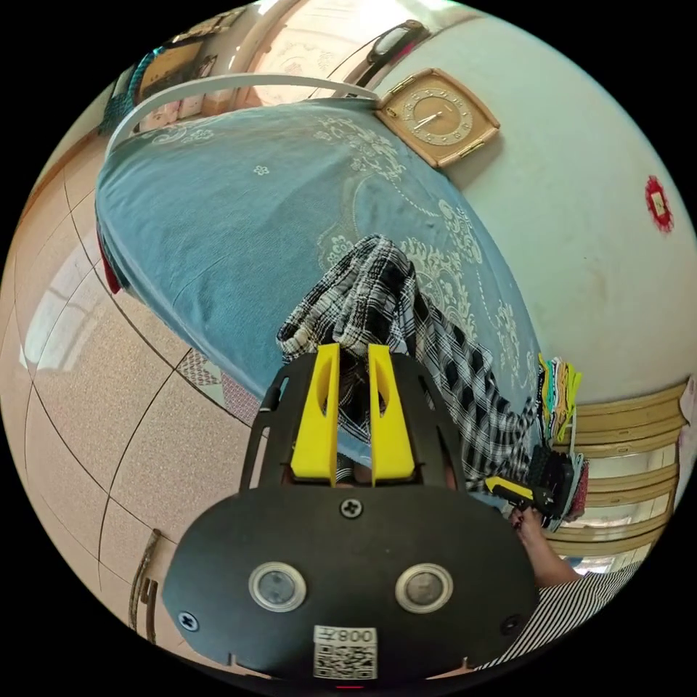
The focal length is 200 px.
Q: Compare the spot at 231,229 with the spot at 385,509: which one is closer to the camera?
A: the spot at 385,509
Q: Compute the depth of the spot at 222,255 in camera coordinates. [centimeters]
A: roughly 17.6 cm
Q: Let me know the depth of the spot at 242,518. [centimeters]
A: roughly 4.1 cm
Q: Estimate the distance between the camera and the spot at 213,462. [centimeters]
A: roughly 56.9 cm
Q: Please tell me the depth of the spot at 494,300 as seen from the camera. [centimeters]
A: roughly 57.2 cm
